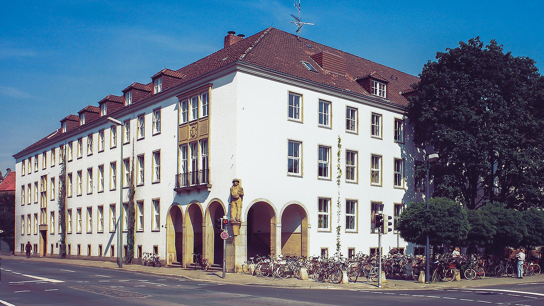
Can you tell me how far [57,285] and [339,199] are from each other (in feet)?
63.1

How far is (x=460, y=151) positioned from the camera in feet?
117

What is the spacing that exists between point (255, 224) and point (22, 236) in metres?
37.9

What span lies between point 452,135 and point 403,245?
29.5ft

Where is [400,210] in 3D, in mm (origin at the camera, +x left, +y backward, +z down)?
(-9421, -40000, 4219)

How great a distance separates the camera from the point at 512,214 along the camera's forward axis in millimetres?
30484

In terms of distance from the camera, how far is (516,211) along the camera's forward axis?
102ft

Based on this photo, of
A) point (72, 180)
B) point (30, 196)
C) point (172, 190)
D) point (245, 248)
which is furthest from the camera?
point (30, 196)

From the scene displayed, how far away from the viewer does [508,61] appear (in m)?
36.6

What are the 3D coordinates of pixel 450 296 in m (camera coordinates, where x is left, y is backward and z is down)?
(-6.33, -19.34, 5.07)

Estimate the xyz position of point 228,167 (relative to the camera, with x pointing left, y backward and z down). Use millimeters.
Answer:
(2440, -30750, 832)

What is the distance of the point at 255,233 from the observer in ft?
118

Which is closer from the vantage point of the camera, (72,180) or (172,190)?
(172,190)

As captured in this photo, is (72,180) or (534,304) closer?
(534,304)

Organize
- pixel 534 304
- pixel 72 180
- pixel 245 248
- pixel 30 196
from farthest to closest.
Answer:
1. pixel 30 196
2. pixel 72 180
3. pixel 245 248
4. pixel 534 304

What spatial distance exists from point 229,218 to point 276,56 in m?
11.1

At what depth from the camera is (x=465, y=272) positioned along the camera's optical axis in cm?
2728

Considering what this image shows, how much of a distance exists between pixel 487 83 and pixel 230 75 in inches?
669

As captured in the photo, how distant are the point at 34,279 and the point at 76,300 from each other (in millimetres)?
8801

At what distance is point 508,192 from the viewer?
123ft

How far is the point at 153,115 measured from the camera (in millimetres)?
39000

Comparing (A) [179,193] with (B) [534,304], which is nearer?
(B) [534,304]

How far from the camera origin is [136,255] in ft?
131
